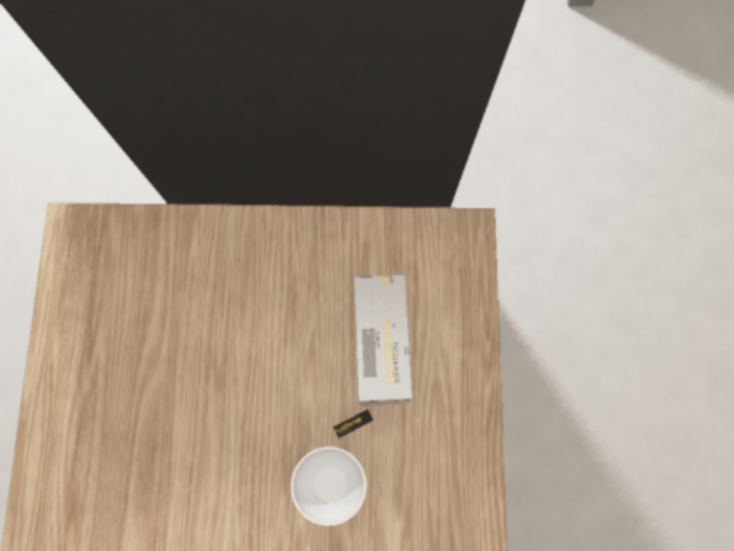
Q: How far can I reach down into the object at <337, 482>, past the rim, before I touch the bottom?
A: About 3.3 cm.
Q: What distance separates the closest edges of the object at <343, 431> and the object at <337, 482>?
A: About 1.8 cm.
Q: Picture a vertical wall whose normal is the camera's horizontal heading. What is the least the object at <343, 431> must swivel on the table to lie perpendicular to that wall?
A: About 63 deg.
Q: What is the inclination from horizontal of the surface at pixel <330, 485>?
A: About 0 deg.
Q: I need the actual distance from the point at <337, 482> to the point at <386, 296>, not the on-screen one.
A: About 25.5 cm.
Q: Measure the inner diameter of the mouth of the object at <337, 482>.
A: About 8.8 cm.
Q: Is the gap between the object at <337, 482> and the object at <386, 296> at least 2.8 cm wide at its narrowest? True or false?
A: True.
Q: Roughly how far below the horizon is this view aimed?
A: About 76 deg.
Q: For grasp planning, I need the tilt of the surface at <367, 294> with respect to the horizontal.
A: About 0 deg.
